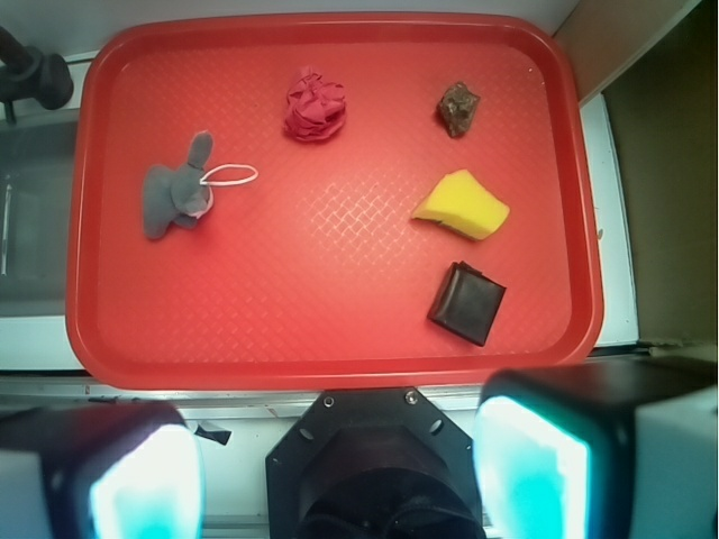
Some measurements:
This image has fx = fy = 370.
**Question:** Which of the grey plush rabbit at (176, 197) or the glossy black block at (466, 302) would a right-to-left scan of the image pass over first?
**Answer:** The glossy black block.

**Question:** If you stood in front of the camera, facing it, which way, left or right, would you turn your head to look straight at the grey plush rabbit at (176, 197)?
**Answer:** Right.

**Question:** After rotating the image 360 degrees, is the yellow sponge wedge at (462, 209) on the left or right of the red crumpled ball at (316, 106)?
**Answer:** Right.

**Question:** If you index the photo as a matrix with rows counted from the top, does the rock at (457, 108) sit in an earlier row than the grey plush rabbit at (176, 197)?
**Answer:** Yes.

**Question:** Suppose the image is a map with north at the top. Is the glossy black block at (466, 302) north of the rock at (457, 108)?
**Answer:** No.

